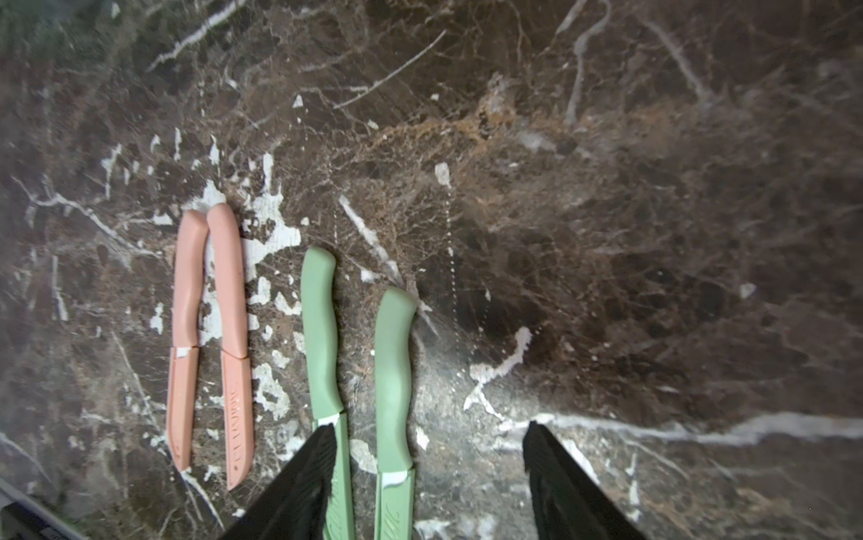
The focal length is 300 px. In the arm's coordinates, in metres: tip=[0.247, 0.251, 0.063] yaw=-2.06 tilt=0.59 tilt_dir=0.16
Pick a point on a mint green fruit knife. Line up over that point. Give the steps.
Mint green fruit knife: pixel (319, 265)
Where the gripper would land: (470, 385)
Offset right in the image ≈ -0.079 m
Offset up in the image ≈ 0.053 m
Image right, in the arm's axes = (cos(yaw), sin(yaw)) = (cos(-2.06), sin(-2.06)) = (-0.470, -0.883)
Image up, in the arm's axes = (-sin(yaw), cos(yaw)) = (0.883, -0.470)
Move = offset right * image right + offset up * image up = -0.079 * (-0.470, -0.883) + 0.053 * (0.883, -0.470) = (0.084, 0.045) m
Target = tip + move = (0.247, 0.251) + (0.084, 0.045) = (0.331, 0.296) m
Distance to move = sqrt(0.084^2 + 0.045^2) = 0.095 m
Lined up before moving (within 0.02 m)? 0.095 >= 0.02, so no
